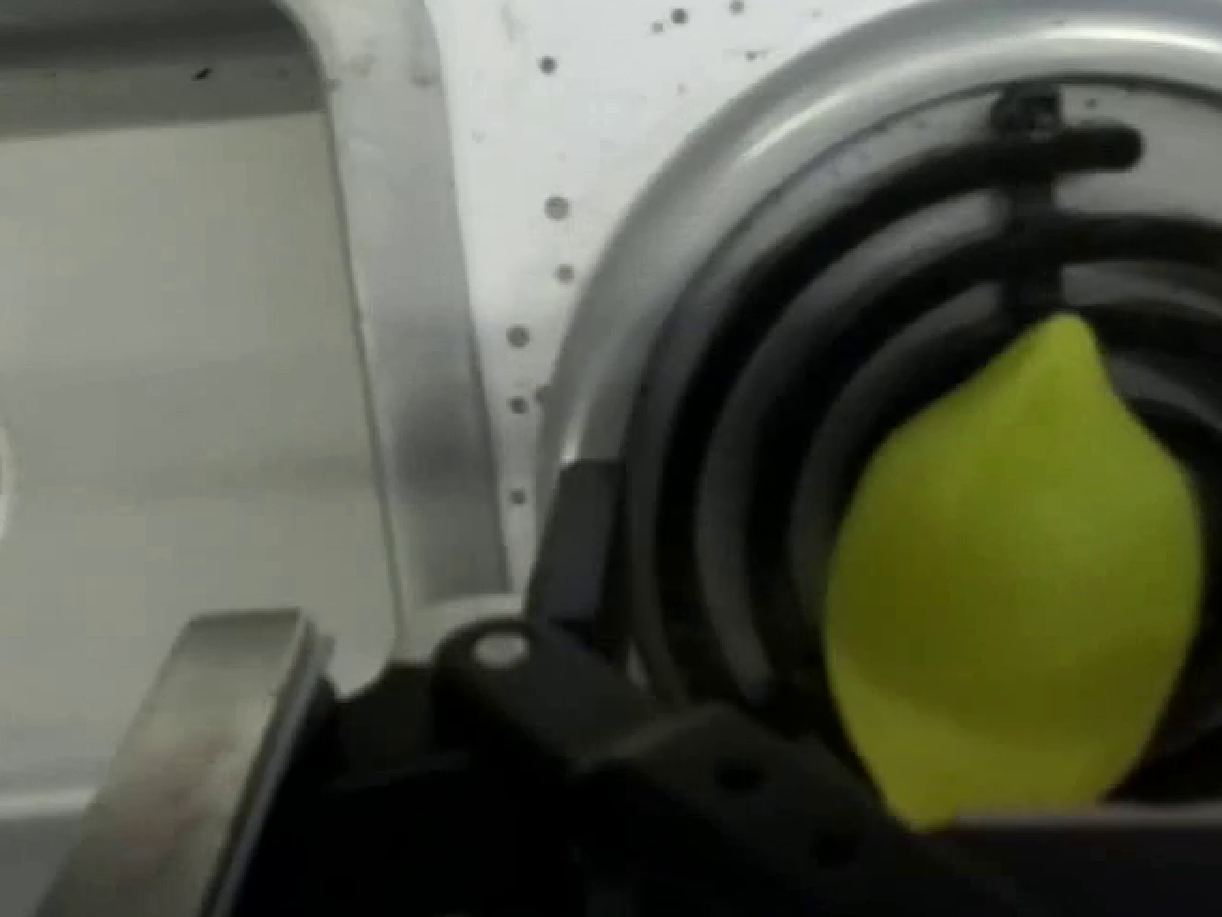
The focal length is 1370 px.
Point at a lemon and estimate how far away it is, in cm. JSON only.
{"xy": [1013, 578], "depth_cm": 14.4}
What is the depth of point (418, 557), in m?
0.173
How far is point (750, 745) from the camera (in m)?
0.094
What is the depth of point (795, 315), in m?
0.158
